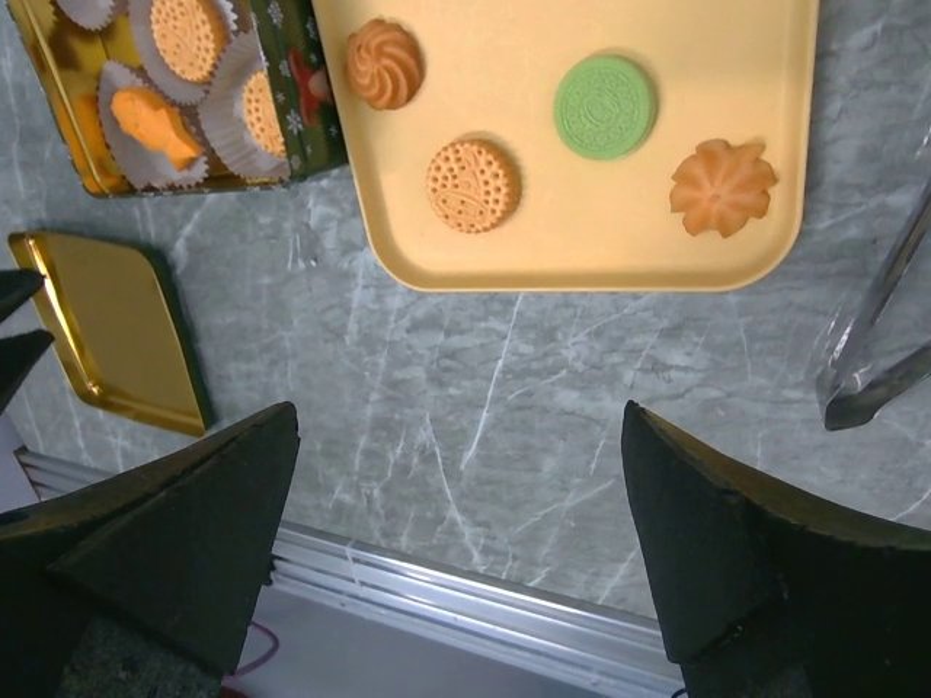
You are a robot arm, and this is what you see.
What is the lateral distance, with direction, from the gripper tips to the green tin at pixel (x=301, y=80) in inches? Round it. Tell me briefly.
Looks like 3 inches left.
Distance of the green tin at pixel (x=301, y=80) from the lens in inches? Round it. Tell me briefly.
It's roughly 11 inches from the lens.
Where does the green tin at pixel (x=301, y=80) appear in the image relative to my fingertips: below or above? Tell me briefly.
The green tin at pixel (x=301, y=80) appears above the fingertips in the image.
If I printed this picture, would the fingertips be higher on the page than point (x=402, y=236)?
No.
